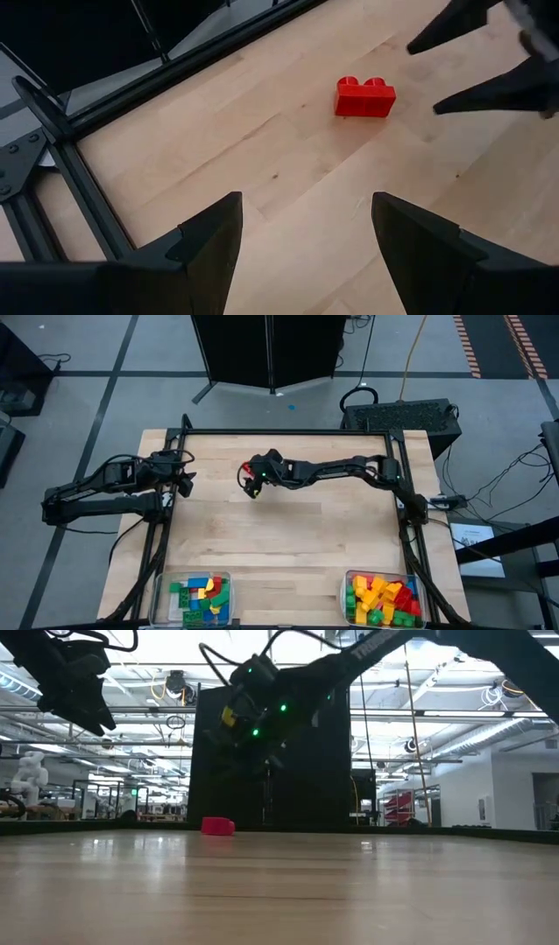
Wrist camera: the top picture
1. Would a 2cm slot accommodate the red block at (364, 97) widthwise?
no
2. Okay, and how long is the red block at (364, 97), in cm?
6.7cm
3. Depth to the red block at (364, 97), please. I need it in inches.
12.4in
